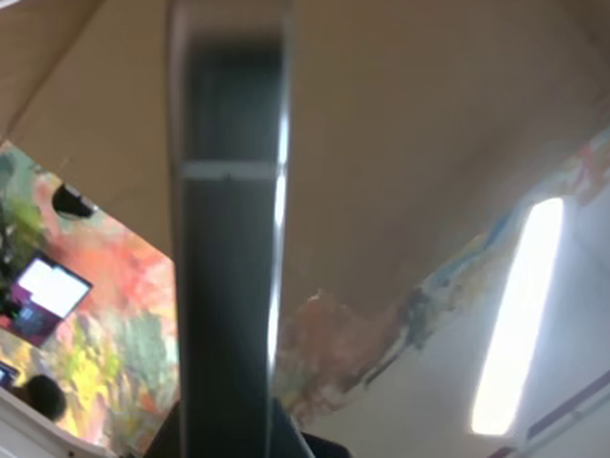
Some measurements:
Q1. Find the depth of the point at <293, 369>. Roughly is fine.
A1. About 3.09 m.

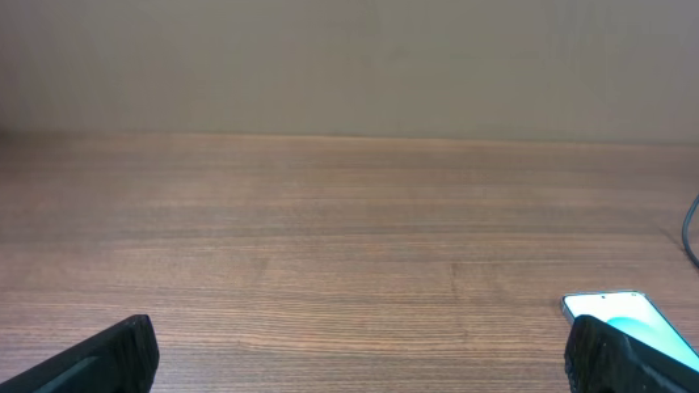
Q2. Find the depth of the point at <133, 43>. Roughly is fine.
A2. About 0.59 m.

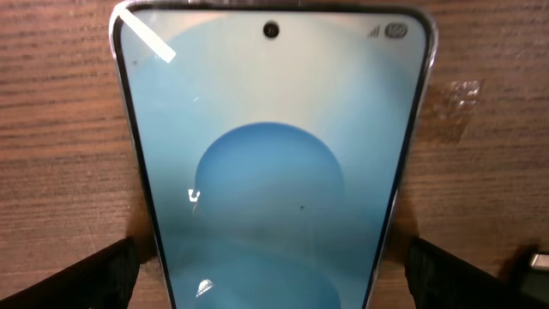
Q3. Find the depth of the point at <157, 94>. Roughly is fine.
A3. About 0.07 m.

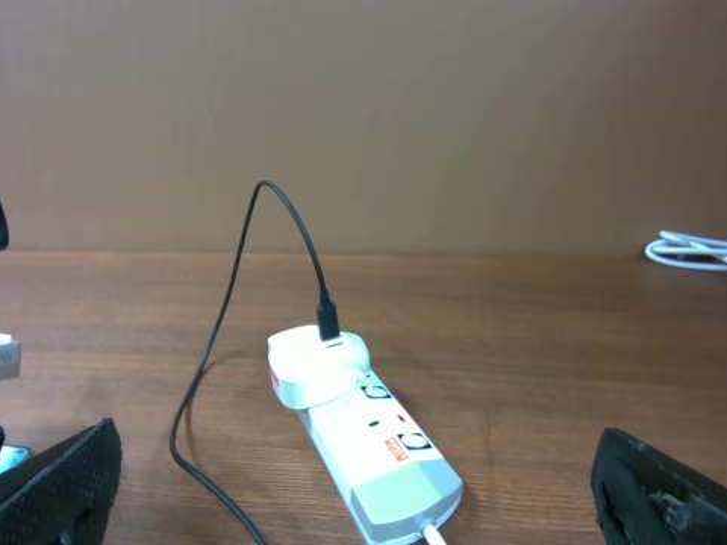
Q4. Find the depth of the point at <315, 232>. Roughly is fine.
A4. About 0.65 m.

